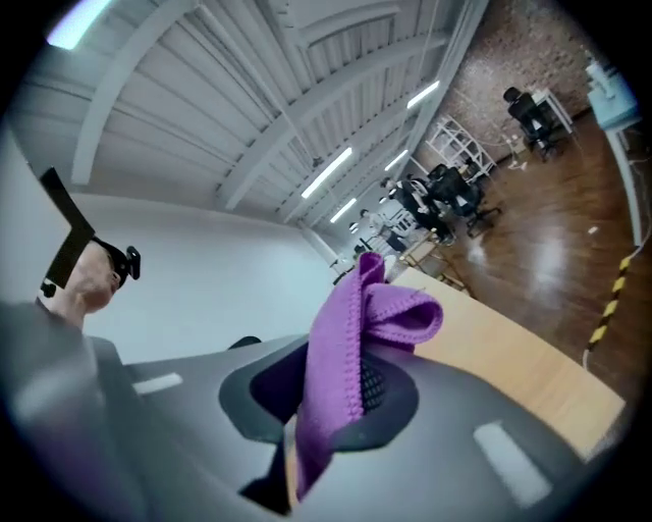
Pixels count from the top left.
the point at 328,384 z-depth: 6.4 centimetres.
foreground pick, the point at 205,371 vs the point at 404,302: The point at 205,371.
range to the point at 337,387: 6.1 centimetres.
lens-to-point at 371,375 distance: 6.1 centimetres.
